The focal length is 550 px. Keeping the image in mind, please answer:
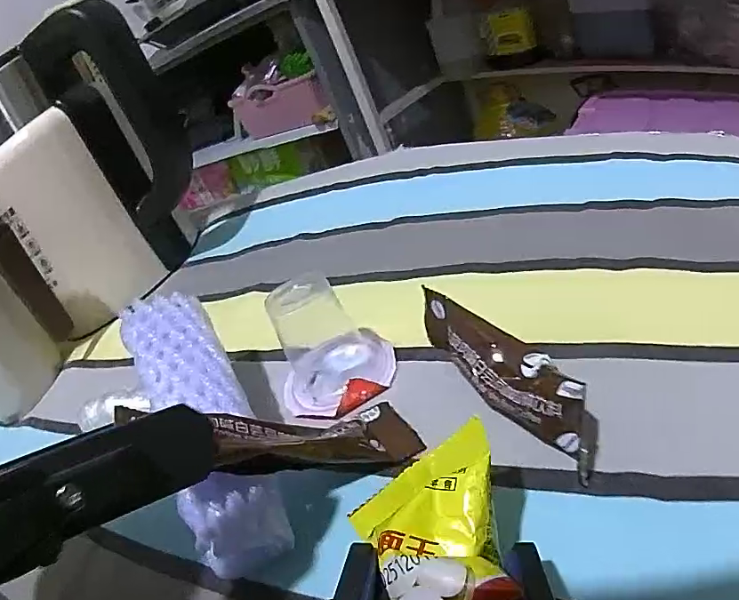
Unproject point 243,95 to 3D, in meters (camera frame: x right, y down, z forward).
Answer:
(-0.261, -0.426, 1.049)

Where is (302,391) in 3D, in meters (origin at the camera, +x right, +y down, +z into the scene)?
(-0.027, 0.036, 0.217)

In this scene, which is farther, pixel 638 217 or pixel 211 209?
pixel 211 209

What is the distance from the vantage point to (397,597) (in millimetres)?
98

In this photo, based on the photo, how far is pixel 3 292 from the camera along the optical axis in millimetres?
317

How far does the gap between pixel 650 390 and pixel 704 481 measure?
37 mm

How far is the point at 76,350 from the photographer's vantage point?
14.41 inches

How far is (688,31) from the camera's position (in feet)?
2.637

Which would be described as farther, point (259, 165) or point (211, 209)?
point (259, 165)

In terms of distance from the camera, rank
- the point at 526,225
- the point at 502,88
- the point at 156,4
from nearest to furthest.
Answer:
1. the point at 526,225
2. the point at 502,88
3. the point at 156,4

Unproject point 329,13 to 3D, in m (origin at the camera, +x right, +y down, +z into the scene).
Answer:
(-0.081, -0.502, 0.857)

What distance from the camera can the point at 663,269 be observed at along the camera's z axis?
0.194 meters

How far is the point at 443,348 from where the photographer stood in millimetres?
201

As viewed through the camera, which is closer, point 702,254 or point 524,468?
point 524,468

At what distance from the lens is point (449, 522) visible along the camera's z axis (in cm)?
10.9

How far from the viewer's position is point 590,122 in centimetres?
85.4

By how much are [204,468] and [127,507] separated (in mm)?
22

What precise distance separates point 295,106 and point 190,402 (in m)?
0.920

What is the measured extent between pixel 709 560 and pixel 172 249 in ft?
1.287

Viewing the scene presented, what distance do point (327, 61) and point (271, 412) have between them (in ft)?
2.749

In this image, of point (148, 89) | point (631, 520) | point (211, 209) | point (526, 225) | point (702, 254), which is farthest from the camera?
point (211, 209)

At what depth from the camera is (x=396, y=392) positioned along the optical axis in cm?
19.6

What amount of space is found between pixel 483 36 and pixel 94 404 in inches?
41.79
